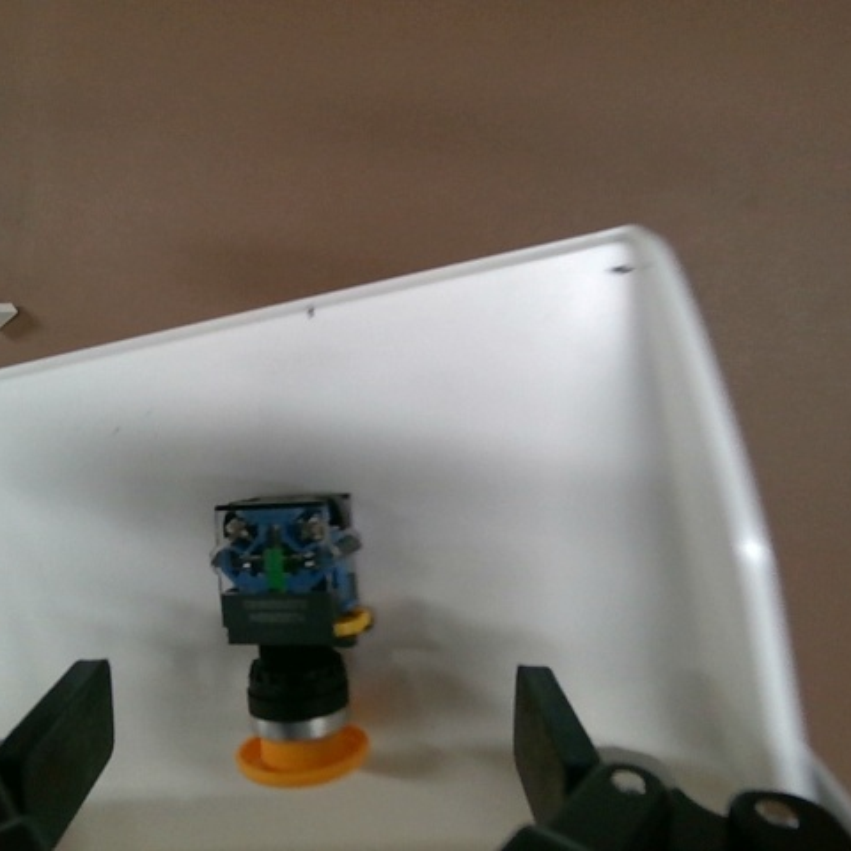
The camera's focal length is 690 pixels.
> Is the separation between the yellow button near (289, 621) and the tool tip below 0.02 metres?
No
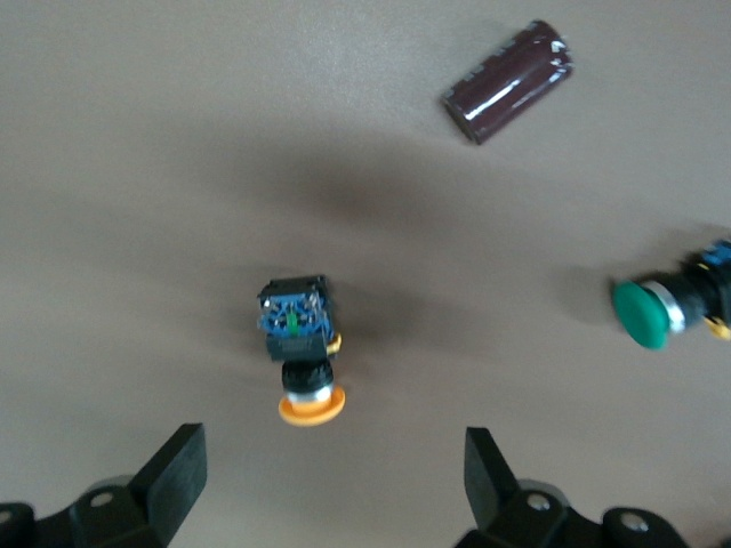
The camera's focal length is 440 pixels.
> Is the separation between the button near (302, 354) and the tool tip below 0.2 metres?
Yes
